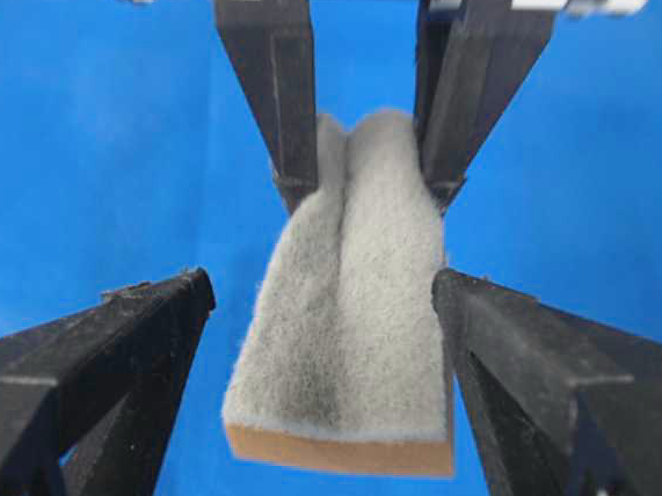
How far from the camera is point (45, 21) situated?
501 mm

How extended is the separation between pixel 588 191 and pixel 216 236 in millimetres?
205

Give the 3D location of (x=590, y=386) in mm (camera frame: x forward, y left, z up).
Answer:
(85, -29, -16)

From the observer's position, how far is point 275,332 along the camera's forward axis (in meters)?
0.193

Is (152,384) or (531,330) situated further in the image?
(152,384)

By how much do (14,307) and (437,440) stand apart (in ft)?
0.911

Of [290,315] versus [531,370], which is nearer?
[531,370]

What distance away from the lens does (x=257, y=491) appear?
0.327m

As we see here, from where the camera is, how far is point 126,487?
124mm

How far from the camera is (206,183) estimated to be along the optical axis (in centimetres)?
42.2

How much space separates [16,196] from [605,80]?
0.353 m

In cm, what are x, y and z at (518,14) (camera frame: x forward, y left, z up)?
(20.1, -5.0, 6.2)

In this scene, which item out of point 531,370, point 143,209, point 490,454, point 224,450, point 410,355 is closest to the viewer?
point 531,370

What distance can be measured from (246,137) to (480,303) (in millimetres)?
331

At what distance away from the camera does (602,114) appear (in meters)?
0.446

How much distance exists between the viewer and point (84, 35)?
1.616 ft

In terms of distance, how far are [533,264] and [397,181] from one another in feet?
0.615

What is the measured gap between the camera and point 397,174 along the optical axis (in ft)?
0.744

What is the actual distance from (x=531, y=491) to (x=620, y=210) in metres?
0.319

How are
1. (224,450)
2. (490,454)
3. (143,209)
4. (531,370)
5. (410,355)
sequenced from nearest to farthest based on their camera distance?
(531,370) < (490,454) < (410,355) < (224,450) < (143,209)

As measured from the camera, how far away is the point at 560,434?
0.090 m

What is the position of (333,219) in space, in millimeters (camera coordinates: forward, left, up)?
(220, -1, 8)

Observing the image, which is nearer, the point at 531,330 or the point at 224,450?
the point at 531,330
